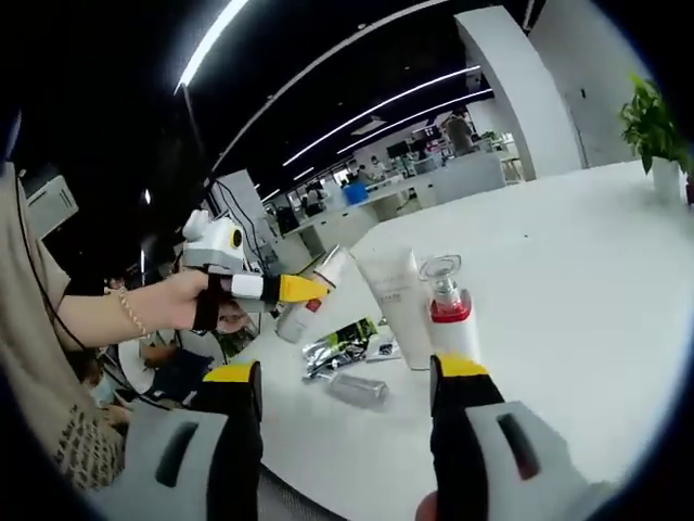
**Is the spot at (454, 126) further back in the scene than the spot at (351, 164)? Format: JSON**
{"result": false}

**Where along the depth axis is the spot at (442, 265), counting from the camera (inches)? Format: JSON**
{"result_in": 7.4}

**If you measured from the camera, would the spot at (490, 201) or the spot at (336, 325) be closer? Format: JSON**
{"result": "spot at (336, 325)"}

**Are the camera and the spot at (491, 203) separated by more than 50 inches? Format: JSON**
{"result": false}

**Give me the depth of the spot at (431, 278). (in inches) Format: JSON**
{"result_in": 7.3}

